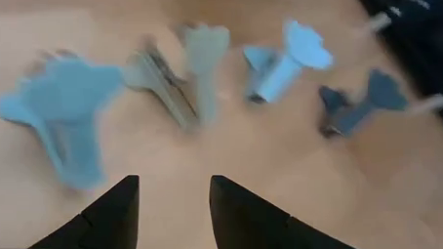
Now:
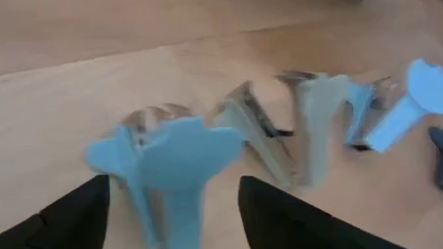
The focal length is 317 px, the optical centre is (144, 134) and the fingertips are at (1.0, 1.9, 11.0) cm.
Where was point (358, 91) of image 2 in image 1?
[260, 54]
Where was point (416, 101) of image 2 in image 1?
[293, 56]
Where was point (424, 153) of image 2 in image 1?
[314, 107]
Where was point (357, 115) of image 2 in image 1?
[255, 73]
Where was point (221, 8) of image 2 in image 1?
out of view
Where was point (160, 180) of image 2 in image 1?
[48, 111]
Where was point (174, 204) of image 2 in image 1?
[70, 133]
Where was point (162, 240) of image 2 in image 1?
[64, 164]
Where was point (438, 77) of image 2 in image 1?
[311, 37]
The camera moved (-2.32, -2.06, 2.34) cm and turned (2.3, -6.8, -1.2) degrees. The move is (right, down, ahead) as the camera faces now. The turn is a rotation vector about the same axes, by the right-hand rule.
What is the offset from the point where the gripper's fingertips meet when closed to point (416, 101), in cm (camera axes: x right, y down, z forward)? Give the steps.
In image 1: (293, 56)
Lens distortion: small
Corrected for the turn = (293, 56) rotated by (-2.3, 6.8, 1.2) degrees = (342, 68)
Disparity in x = 342 − 416 = -74 px
Pixels from centre = 342 − 144 = 198 px
Depth = (focal length × move right − pixels from centre × move ahead) / disparity = (317 × (-2.32) − 198 × 2.34) / (-74) = (-735.44 − 463.32) / (-74) = -1198.76 / (-74) = 16.2 cm
Right of the camera ≈ 14.1 cm
Down from the camera ≈ -1.7 cm
Offset = (right, down, depth) − fingertips = (14.1, -1.7, 16.2) − (1.0, 1.9, 11.0) = (13.1, -3.6, 5.2) cm
Between the fingers? no
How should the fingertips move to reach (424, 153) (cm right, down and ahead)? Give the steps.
In image 1: (314, 107)
Lens distortion: small
Corrected for the turn = (314, 107) rotated by (-2.3, 6.8, 1.2) degrees = (366, 122)
Disparity in x = 366 − 424 = -58 px
Pixels from centre = 366 − 144 = 222 px
Depth = (focal length × move right − pixels from centre × move ahead) / disparity = (317 × (-2.32) − 222 × 2.34) / (-58) = (-735.44 − 519.48) / (-58) = -1254.92 / (-58) = 21.6 cm
Right of the camera ≈ 19.4 cm
Down from the camera ≈ 1.4 cm
Offset = (right, down, depth) − fingertips = (19.4, 1.4, 21.6) − (1.0, 1.9, 11.0) = (18.4, -0.5, 10.6) cm
Between the fingers? no
